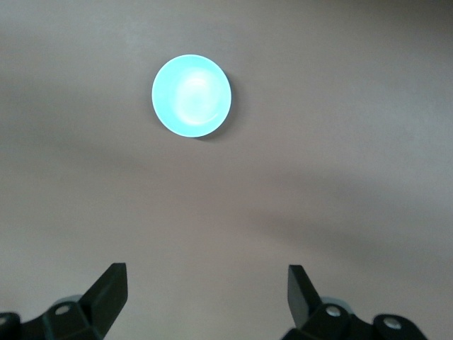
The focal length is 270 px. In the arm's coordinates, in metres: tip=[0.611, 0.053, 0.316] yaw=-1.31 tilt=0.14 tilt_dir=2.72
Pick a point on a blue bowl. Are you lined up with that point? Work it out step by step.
Blue bowl: pixel (191, 93)
Spot straight below the gripper: (235, 165)
Offset right in the picture ≈ -0.072 m
Offset up in the picture ≈ 0.120 m
Picture right, in the arm's axes = (cos(yaw), sin(yaw)) = (cos(-1.31), sin(-1.31)) = (0.258, -0.966)
Picture up, in the arm's axes = (-sin(yaw), cos(yaw)) = (0.966, 0.258)
Move = offset right × picture right + offset up × picture up = -0.072 × (0.258, -0.966) + 0.120 × (0.966, 0.258) = (0.097, 0.101) m
Target = tip + move = (0.611, 0.053) + (0.097, 0.101) = (0.708, 0.154) m
Length of the move = √(0.097² + 0.101²) = 0.140 m
Lined up (within 0.02 m)? 0.140 ≥ 0.02, so no
